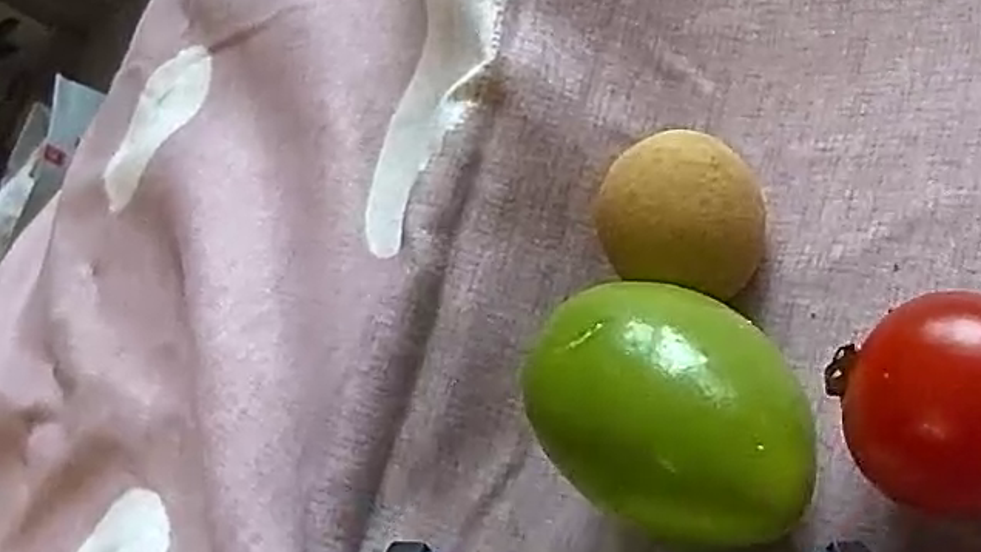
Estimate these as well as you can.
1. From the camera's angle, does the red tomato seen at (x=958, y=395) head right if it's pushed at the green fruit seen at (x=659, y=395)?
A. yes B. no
B. no
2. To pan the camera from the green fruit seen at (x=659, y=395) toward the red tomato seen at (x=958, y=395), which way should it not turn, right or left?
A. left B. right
A. left
